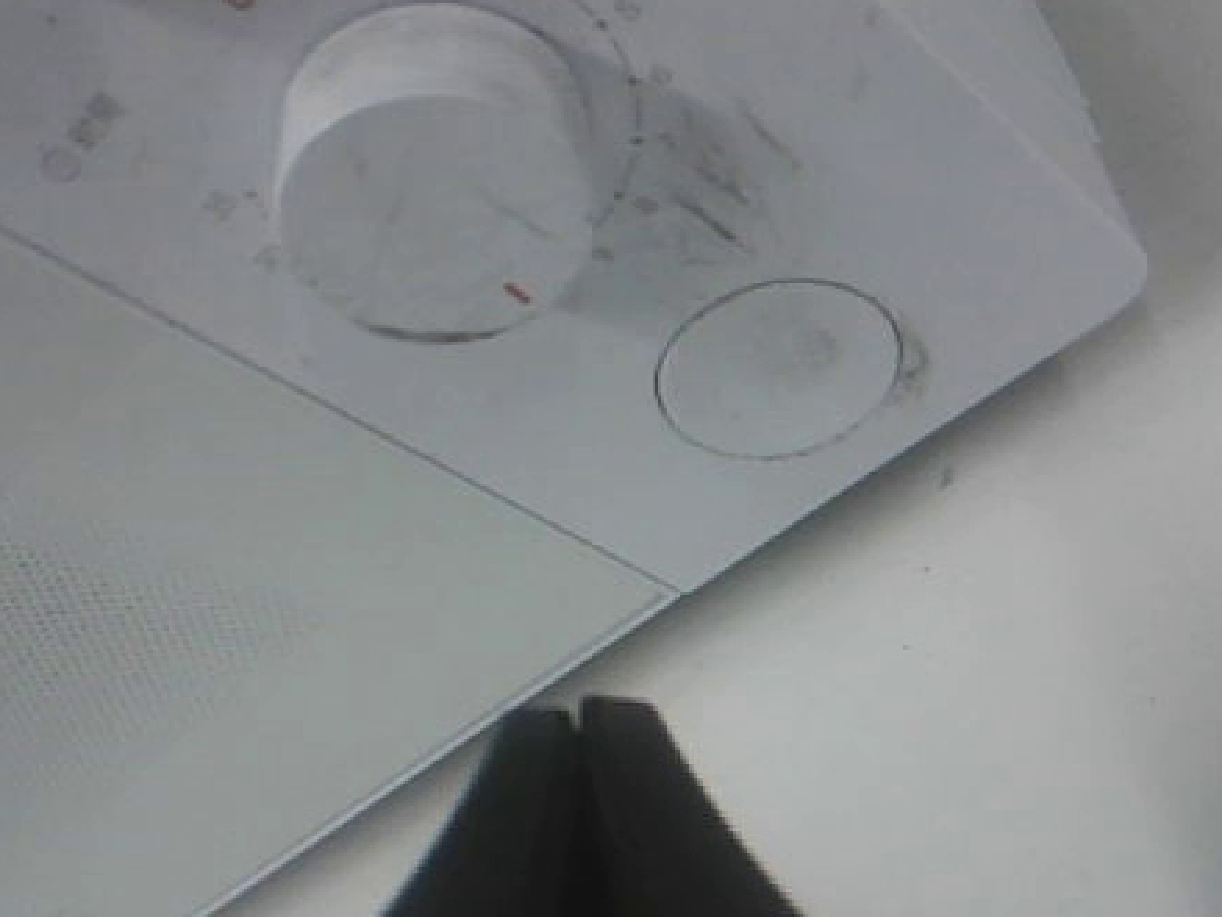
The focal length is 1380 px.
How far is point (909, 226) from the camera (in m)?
0.184
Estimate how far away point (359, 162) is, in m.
0.151
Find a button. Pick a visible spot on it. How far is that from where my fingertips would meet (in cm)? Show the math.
Where the fingertips would meet: at (571, 806), depth ≈ 12.0 cm
Button: at (781, 370), depth ≈ 20.2 cm
Forward = object depth - fingertip depth = 20.2 - 12.0 = 8.2 cm
Right of the fingertips ≈ 3.1 cm
Down from the fingertips ≈ -4.2 cm
Straight-line distance = sqrt(forward^2 + right^2 + down^2) = sqrt(8.2^2 + 3.1^2 + (-4.2)^2) = 9.7 cm
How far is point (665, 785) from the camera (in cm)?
9.9
